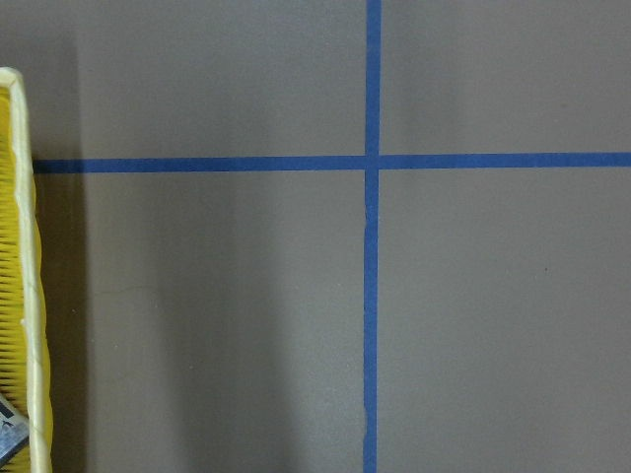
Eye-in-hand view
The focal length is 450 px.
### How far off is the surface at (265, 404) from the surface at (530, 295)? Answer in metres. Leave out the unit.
0.215

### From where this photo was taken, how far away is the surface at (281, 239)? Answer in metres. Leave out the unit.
0.335

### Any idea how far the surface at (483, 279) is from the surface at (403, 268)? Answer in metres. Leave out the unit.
0.059

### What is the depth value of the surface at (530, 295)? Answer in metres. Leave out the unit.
0.336

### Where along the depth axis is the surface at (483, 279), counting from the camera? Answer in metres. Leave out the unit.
0.336

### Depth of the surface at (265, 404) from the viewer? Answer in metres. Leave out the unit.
0.347

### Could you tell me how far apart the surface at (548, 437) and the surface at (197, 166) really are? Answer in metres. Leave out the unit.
0.333

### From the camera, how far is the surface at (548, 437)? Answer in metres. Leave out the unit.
0.345

